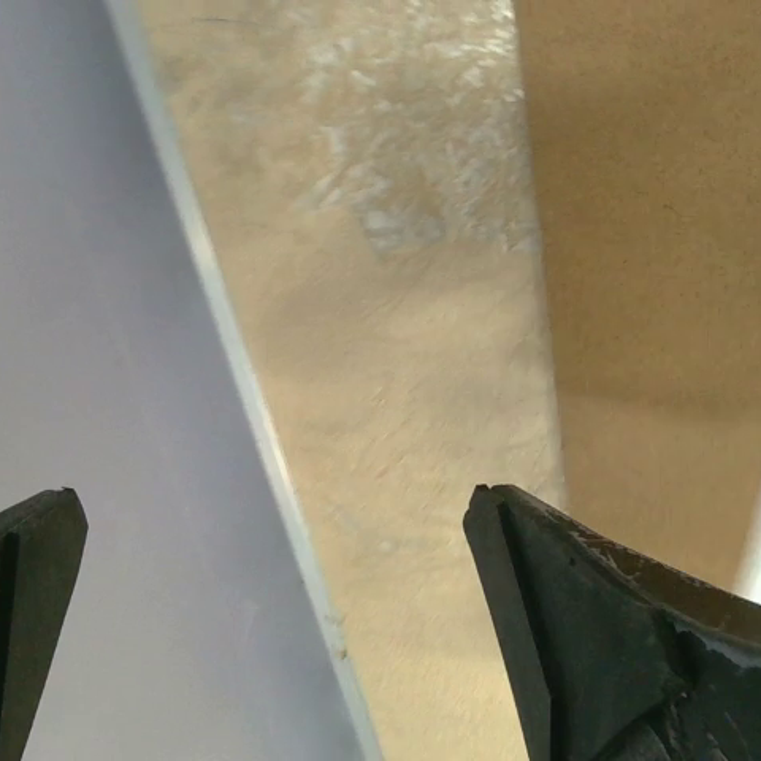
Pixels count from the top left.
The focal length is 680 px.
fingers to the brown backing board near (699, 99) forward along the approach axis	5.2 centimeters
the brown backing board sideways correction	right 8.4 centimeters
